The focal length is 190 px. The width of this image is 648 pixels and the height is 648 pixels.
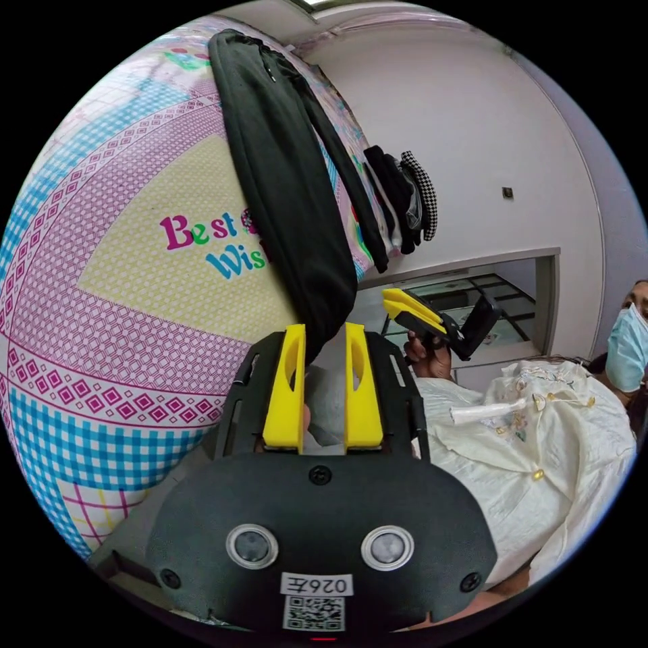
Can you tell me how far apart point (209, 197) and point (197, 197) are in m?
0.012

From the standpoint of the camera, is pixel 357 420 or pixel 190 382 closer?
pixel 357 420

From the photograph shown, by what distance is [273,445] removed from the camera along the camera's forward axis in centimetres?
6.1

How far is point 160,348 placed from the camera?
0.087m

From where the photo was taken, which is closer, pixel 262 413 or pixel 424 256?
pixel 262 413

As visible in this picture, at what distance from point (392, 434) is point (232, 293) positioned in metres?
0.139

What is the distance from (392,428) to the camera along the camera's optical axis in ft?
0.213

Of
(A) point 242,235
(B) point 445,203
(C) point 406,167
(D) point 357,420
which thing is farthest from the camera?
(B) point 445,203

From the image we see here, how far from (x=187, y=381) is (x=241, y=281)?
8.6cm

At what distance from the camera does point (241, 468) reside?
0.045 metres

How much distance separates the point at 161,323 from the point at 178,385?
3.9 centimetres

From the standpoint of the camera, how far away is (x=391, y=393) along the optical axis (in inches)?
3.09

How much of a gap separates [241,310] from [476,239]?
166.2 centimetres

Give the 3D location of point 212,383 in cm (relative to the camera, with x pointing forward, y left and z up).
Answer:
(11.4, 7.9, -3.8)

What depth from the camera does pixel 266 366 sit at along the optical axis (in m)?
0.089

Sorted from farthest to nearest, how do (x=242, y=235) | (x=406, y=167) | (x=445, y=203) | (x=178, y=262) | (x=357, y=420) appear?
1. (x=445, y=203)
2. (x=406, y=167)
3. (x=242, y=235)
4. (x=178, y=262)
5. (x=357, y=420)

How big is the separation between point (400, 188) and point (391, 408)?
1.084 metres

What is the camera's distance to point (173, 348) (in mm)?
94

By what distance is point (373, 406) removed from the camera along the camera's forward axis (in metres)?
0.074

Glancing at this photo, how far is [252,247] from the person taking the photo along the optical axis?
153 millimetres

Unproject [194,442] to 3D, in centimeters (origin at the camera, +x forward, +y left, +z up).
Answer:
(9.6, 9.1, -7.7)

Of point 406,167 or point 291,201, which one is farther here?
point 406,167

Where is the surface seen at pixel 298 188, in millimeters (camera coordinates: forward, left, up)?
(193, 36, 169)
